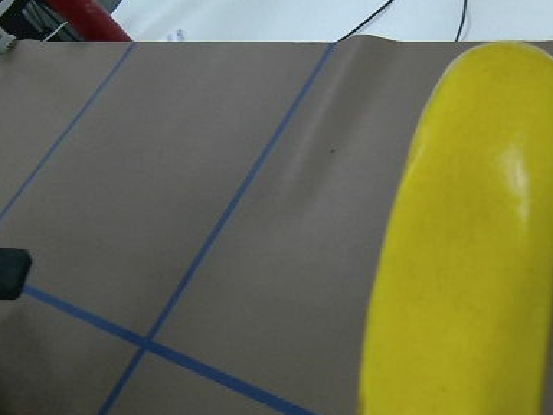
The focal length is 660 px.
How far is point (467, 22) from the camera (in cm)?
83.9
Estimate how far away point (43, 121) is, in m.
1.029
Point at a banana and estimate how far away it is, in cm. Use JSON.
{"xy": [462, 294], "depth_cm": 13.3}
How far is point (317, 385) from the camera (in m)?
0.535
